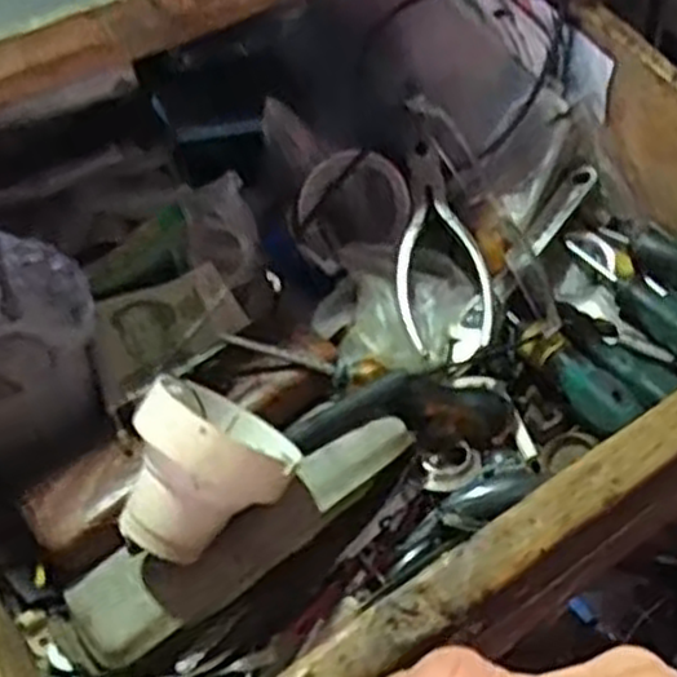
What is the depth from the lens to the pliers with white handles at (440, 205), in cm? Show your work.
Edge pixels: (413, 123), (468, 359)
Physical span across the view ~ 12.3 cm
Span in pixels = sqrt((468 - 413)**2 + (359 - 123)**2) = 242 px
Focal length ~ 930 px
Depth = focal length * physical span / span in pixels = 930 * 12.3 / 242 = 47.3 cm
